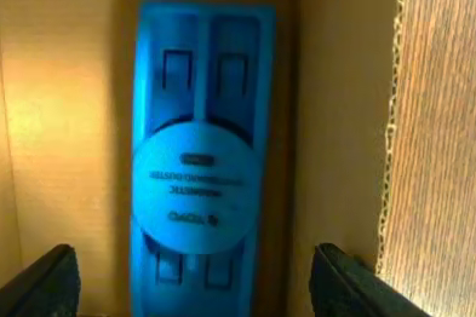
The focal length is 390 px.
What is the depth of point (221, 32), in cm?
14.8
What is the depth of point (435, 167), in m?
0.17
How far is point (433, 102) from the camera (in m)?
0.17
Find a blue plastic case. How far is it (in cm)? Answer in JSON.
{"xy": [205, 42], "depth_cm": 14.8}
